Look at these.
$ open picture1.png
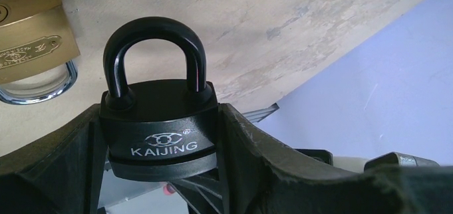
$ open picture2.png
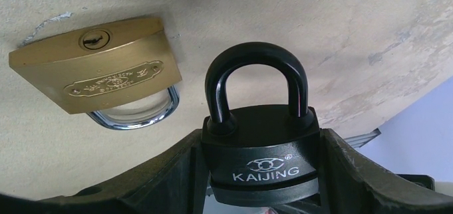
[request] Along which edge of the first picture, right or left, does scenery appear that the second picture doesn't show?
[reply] Right.
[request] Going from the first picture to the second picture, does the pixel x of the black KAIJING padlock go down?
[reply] No.
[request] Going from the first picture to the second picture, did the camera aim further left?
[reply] Yes.
